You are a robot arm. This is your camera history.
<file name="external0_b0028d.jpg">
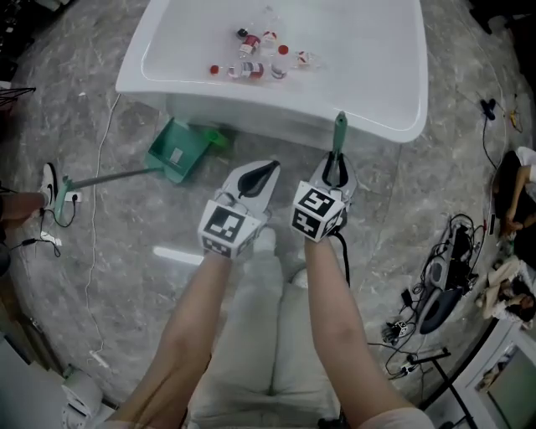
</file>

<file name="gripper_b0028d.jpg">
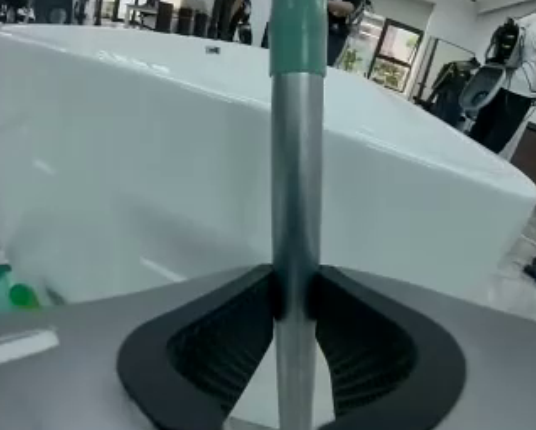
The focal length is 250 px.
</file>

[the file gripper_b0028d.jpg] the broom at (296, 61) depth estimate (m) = 0.09
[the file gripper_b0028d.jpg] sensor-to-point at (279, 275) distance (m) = 0.11
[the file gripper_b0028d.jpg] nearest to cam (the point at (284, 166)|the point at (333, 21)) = point at (284, 166)
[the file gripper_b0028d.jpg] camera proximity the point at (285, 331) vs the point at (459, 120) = point at (285, 331)
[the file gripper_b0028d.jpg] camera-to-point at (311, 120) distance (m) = 0.09
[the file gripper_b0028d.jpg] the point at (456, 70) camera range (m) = 2.32
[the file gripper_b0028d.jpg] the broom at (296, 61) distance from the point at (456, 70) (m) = 3.65
